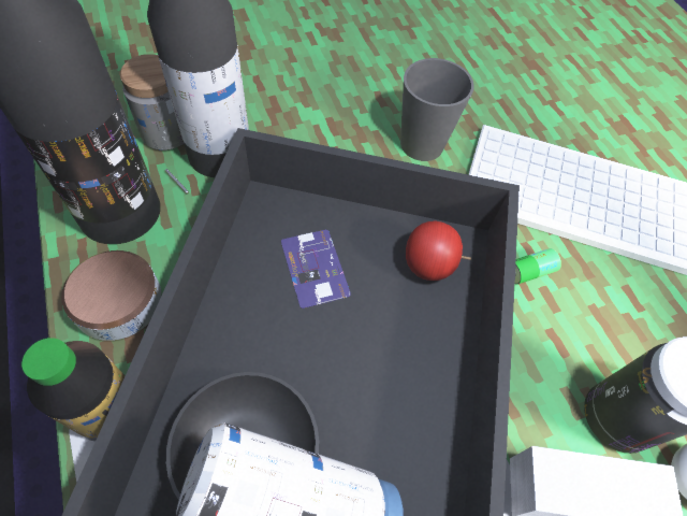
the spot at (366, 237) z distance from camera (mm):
573
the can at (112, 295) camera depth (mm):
485
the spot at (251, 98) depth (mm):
681
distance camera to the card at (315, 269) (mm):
547
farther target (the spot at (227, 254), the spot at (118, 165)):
spot at (227, 254)
